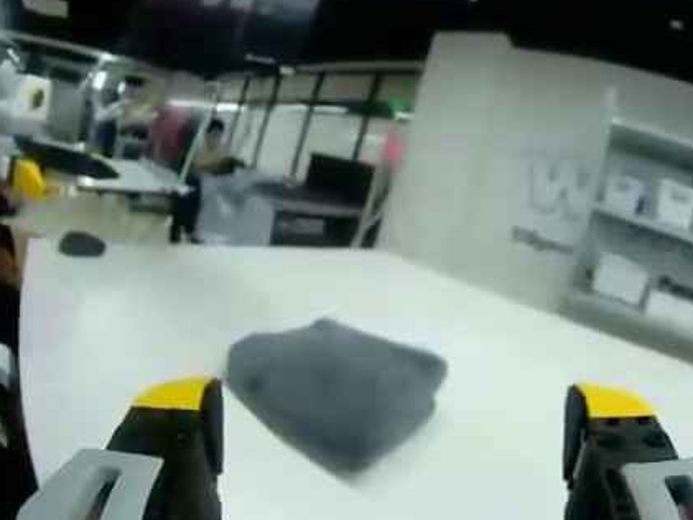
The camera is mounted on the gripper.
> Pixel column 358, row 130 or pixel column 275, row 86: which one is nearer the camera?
pixel column 358, row 130
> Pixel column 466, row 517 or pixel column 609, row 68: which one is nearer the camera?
pixel column 466, row 517
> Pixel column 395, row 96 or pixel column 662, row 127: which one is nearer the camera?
pixel column 662, row 127
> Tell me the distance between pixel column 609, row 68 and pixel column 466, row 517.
about 3.25 m
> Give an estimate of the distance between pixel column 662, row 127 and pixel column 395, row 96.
about 2.96 m
